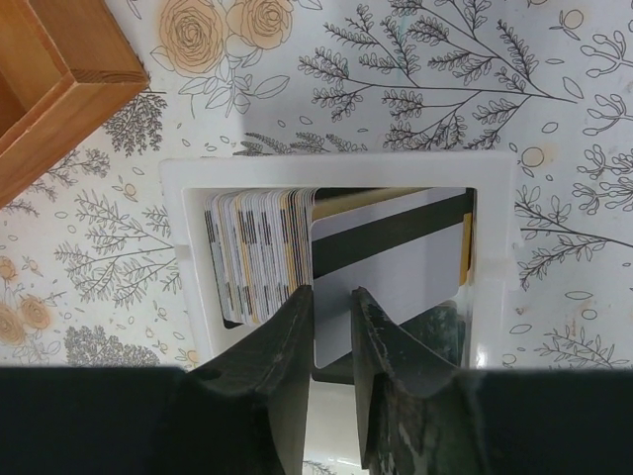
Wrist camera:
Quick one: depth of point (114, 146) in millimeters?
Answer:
Measured from the camera, point (114, 146) is 257 mm away.
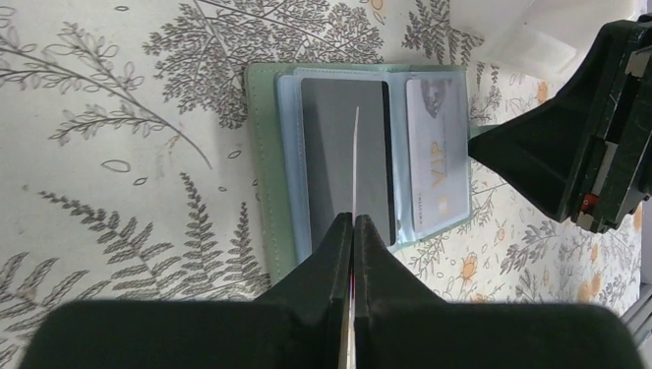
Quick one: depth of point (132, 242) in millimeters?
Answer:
Measured from the camera, point (132, 242) is 154 mm away.
